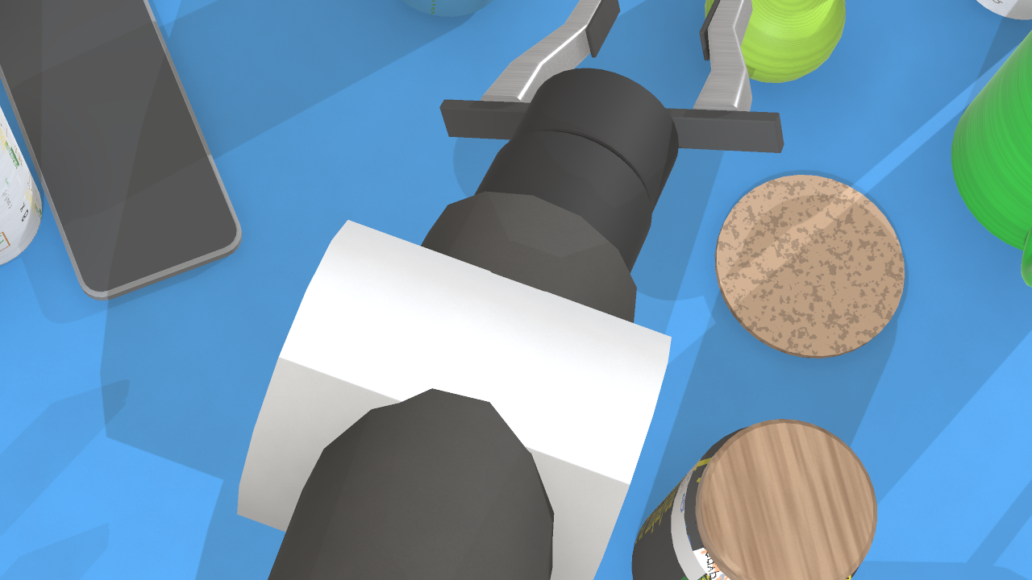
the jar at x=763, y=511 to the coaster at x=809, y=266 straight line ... 209 mm
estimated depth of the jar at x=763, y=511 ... 609 mm
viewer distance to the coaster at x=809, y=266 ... 793 mm
